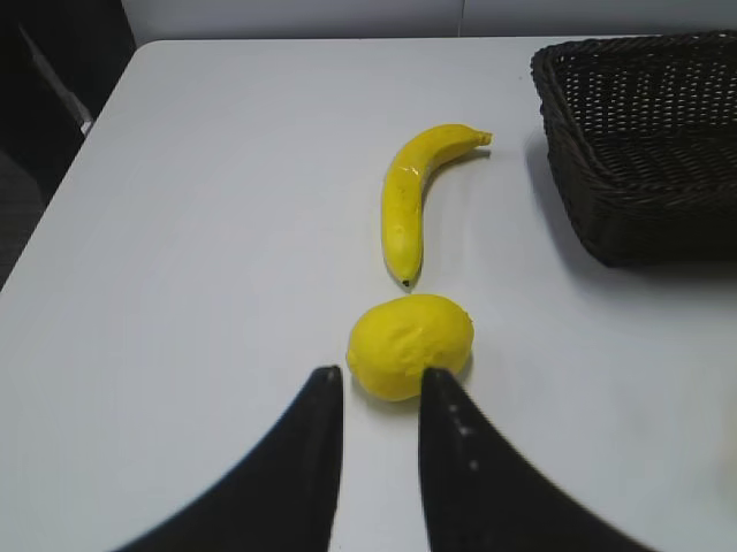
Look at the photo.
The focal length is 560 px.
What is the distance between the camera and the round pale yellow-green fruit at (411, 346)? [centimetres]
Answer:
34.9 cm.
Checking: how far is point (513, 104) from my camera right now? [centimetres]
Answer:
60.0 cm.
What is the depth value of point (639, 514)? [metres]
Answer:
0.330 m.
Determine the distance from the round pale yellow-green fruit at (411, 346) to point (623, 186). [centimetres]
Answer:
17.8 cm.
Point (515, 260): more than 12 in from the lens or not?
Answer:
Yes.
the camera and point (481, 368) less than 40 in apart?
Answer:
Yes.
